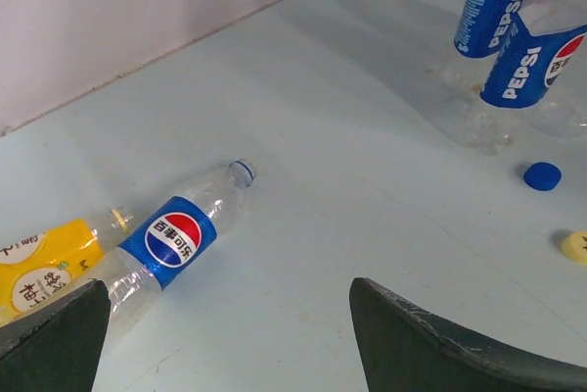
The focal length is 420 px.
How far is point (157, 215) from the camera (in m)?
0.394
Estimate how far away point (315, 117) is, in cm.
51.8
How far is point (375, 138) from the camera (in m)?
0.488
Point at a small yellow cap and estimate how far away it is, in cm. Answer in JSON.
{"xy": [584, 247], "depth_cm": 37.8}
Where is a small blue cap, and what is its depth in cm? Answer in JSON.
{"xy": [541, 176], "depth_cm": 42.4}
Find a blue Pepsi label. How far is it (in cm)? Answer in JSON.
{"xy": [486, 36], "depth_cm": 43.0}
